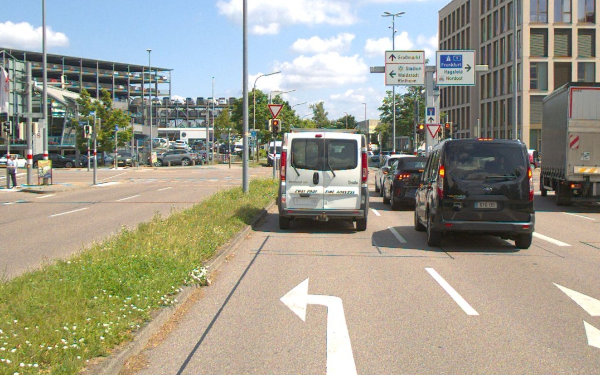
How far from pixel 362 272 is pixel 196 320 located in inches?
141

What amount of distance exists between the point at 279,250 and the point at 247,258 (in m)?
1.08

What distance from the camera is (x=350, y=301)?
7.86 meters

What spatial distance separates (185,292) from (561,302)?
4026 mm

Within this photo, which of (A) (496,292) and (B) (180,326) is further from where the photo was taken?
(A) (496,292)

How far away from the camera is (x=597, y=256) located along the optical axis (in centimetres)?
1163

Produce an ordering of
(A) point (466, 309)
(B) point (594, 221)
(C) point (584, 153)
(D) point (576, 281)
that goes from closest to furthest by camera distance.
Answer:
1. (A) point (466, 309)
2. (D) point (576, 281)
3. (B) point (594, 221)
4. (C) point (584, 153)

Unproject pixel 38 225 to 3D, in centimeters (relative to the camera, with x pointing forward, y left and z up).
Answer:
(1684, 590, -81)

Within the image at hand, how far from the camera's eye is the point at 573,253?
12052 mm

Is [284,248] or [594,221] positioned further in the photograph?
[594,221]

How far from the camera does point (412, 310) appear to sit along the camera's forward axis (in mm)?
7383

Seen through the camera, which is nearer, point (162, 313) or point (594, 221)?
point (162, 313)

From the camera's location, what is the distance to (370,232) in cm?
1491

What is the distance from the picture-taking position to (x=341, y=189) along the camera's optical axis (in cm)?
1475

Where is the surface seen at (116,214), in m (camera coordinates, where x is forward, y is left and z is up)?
(19.36, 4.79, -0.67)

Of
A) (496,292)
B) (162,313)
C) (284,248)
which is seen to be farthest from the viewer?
(284,248)

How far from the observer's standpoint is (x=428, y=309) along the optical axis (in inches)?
293

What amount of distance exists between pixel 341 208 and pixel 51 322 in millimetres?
9257

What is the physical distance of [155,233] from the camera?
11062mm

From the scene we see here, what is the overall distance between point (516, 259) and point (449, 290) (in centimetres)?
310

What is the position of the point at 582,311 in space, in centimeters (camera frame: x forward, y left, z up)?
(742, -289, -121)

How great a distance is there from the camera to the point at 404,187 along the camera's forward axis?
21.1 meters

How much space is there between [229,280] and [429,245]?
194 inches
